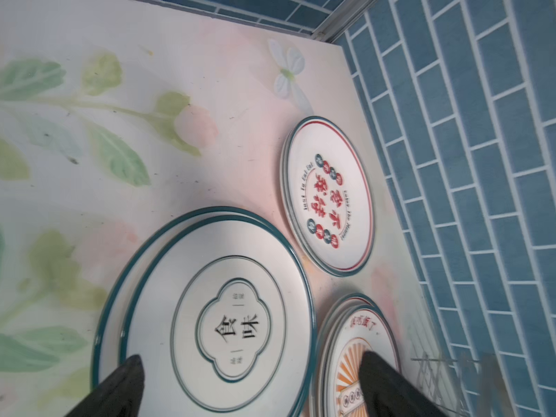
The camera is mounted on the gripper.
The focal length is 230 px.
Depth to pixel (x=352, y=286), please. Report lengths in meters. Answer: 0.365 metres
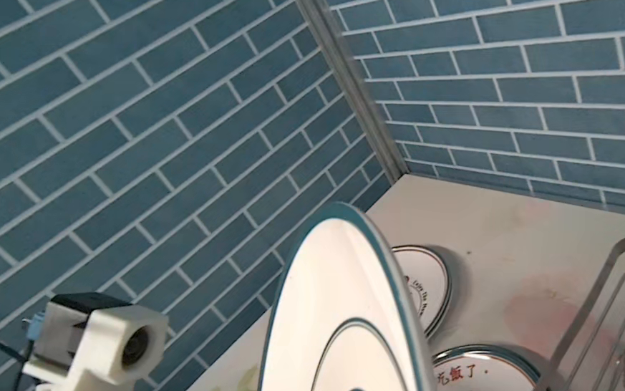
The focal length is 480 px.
Depth to pixel (x=326, y=166), please. Report lengths in meters. Answer: 0.908 metres
